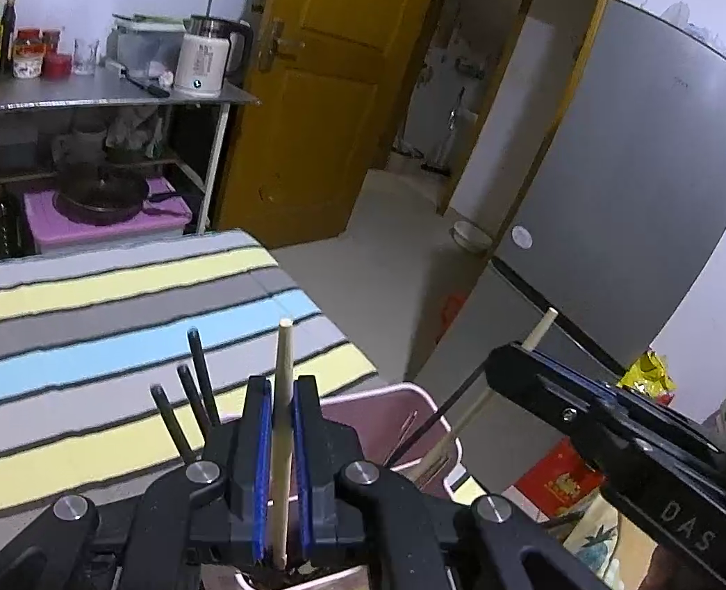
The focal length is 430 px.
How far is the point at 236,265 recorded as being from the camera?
0.546m

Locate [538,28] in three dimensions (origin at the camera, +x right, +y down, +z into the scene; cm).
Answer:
(122.7, -167.2, 221.7)

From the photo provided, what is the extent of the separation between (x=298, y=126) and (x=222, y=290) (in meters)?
1.223

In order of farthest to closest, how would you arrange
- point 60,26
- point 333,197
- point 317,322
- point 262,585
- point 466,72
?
point 466,72, point 333,197, point 60,26, point 317,322, point 262,585

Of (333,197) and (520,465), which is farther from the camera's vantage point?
(333,197)

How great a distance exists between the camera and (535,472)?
4.133 ft

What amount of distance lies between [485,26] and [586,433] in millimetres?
3726

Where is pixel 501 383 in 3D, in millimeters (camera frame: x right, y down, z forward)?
(53, 33, 152)

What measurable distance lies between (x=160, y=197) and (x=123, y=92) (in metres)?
0.355

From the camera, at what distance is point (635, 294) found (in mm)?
872

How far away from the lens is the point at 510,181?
8.905 ft

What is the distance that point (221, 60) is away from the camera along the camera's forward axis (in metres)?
1.029

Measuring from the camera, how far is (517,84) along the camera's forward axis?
2461 mm

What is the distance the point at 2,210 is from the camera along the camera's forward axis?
1024mm

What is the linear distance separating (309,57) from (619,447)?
5.086ft

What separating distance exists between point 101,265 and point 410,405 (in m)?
0.395

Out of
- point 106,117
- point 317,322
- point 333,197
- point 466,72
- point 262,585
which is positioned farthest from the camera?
point 466,72

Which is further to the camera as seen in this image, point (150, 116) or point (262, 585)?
point (150, 116)

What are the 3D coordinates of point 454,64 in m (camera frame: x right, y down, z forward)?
(0.899, -2.034, 3.387)

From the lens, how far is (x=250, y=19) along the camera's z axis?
1.412m

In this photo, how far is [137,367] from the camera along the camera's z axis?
360 millimetres

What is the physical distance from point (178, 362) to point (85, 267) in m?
0.182

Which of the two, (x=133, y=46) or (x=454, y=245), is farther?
(x=454, y=245)
